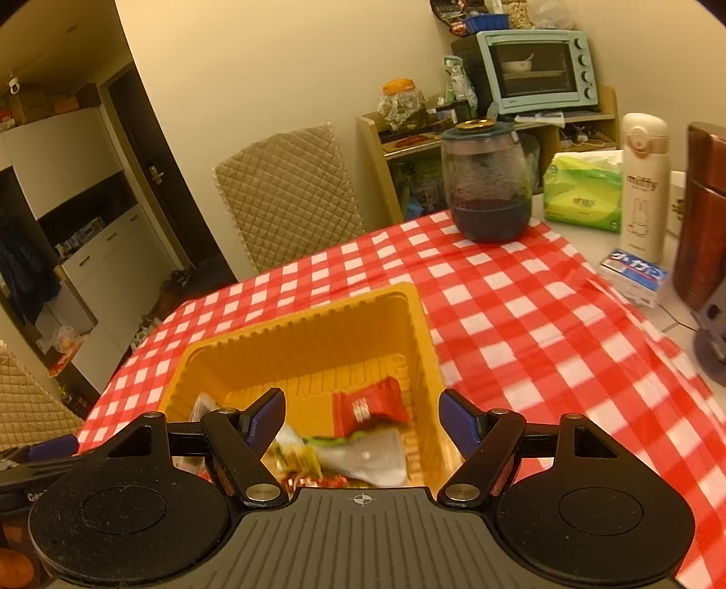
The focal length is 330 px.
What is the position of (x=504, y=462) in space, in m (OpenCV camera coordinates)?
(0.032, 0.034, 0.066)

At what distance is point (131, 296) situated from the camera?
2.217m

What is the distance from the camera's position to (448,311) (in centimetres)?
37.4

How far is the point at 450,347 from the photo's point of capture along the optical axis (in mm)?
330

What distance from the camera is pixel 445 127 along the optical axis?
0.917 metres

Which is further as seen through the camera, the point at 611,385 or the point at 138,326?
the point at 138,326

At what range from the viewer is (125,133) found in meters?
2.231

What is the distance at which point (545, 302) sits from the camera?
1.085 feet

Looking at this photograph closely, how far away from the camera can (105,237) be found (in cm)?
200.6

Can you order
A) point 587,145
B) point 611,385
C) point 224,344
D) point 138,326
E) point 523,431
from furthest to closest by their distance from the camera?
point 138,326, point 587,145, point 224,344, point 611,385, point 523,431

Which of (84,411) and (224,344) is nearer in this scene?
(224,344)

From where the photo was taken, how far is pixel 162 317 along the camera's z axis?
240.7cm

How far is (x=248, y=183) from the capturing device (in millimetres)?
1028

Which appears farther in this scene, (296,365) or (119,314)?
(119,314)

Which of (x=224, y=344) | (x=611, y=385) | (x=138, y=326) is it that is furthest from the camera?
(x=138, y=326)

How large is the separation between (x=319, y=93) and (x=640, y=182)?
3.766ft

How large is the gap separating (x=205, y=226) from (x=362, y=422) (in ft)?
10.290

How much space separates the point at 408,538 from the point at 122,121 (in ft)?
11.741

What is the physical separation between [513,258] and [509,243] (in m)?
0.043

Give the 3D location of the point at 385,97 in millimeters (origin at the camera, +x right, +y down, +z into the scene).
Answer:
(77, -744, 996)

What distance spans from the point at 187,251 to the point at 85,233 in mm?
1163

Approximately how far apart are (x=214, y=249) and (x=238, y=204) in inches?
88.32

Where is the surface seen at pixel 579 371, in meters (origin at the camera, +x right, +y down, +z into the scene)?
(0.193, 0.052, 0.254)
